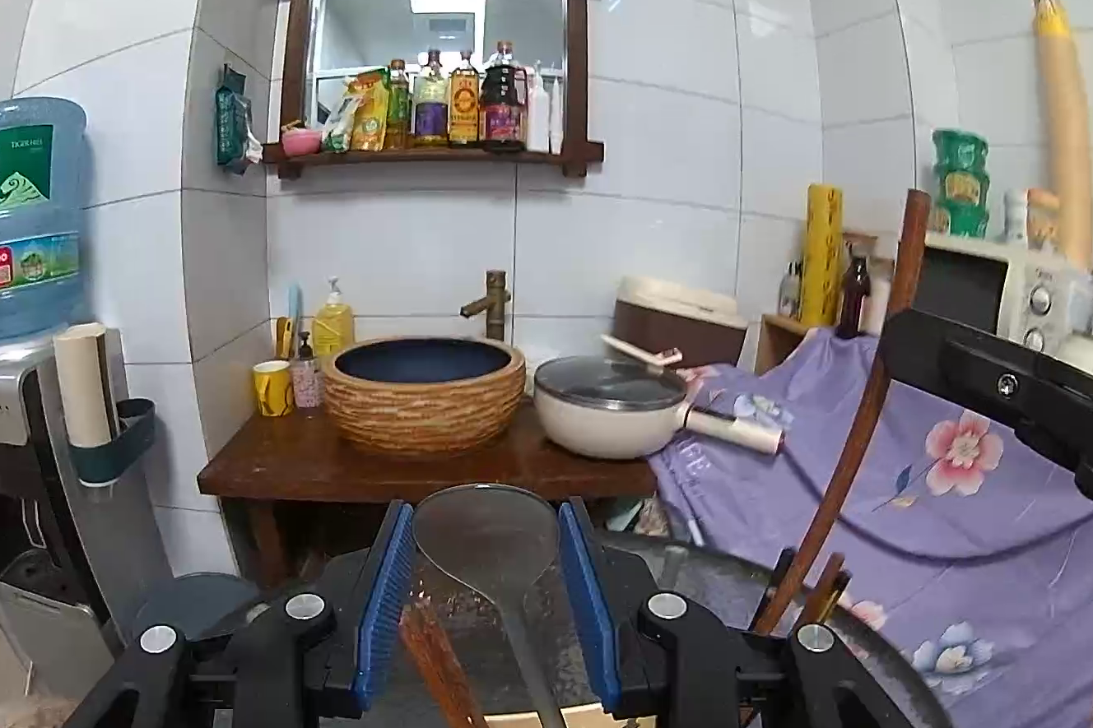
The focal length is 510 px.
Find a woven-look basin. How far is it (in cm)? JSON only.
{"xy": [424, 395], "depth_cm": 78.1}
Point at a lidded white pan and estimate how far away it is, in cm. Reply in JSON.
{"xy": [607, 407], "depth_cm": 79.3}
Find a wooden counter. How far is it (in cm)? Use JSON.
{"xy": [293, 453], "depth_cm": 87.0}
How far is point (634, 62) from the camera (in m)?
1.028
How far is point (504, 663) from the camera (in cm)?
43.6
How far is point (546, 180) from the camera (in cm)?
110.9
